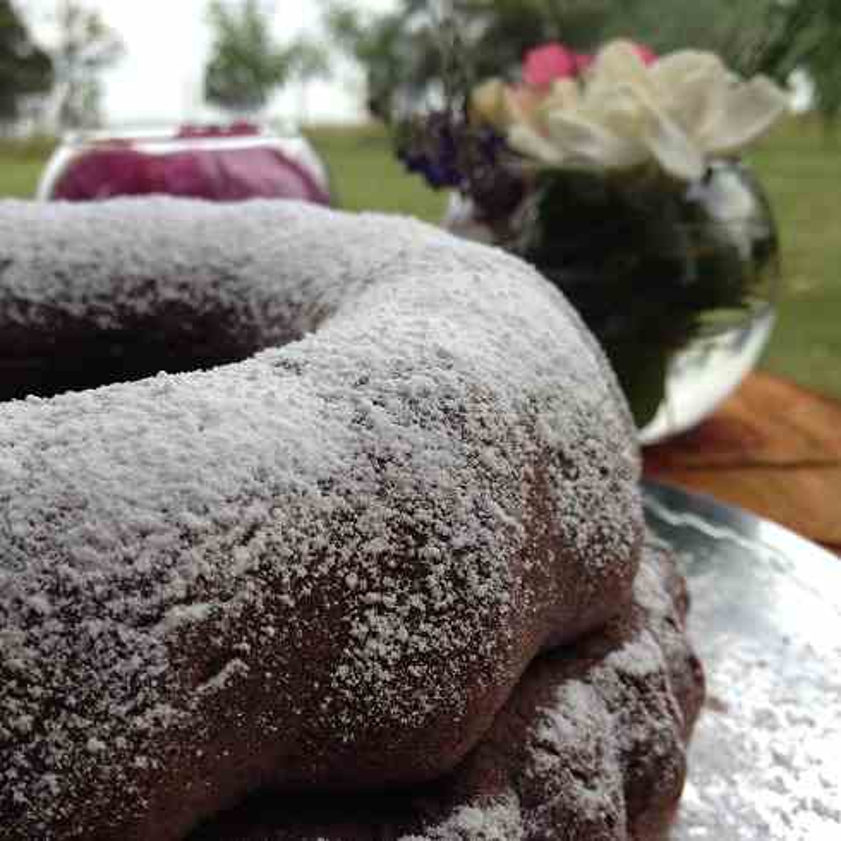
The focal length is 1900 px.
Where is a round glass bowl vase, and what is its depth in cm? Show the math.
Location: (658, 282)
Edge pixels: (455, 199), (761, 354)
Span in the image = sqrt((761 - 455)^2 + (354 - 199)^2) = 343 px
True span: about 12.2 cm
Distance = focal length * true span / span in the image = 1900 * 12.2 / 343 = 67.6 cm
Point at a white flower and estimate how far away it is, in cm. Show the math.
Location: (635, 114)
Edge pixels: (481, 114), (786, 107)
Span in the image = sqrt((786 - 481)^2 + (114 - 107)^2) = 305 px
True span: about 10.6 cm
Distance = focal length * true span / span in the image = 1900 * 10.6 / 305 = 66.0 cm
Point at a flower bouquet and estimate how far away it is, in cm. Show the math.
Location: (617, 193)
Edge pixels: (476, 86), (764, 299)
Span in the image = sqrt((764 - 476)^2 + (299 - 86)^2) = 358 px
True span: about 12.7 cm
Distance = focal length * true span / span in the image = 1900 * 12.7 / 358 = 67.4 cm
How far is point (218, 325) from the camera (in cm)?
52.9
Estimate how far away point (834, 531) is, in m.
0.638
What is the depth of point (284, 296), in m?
0.516
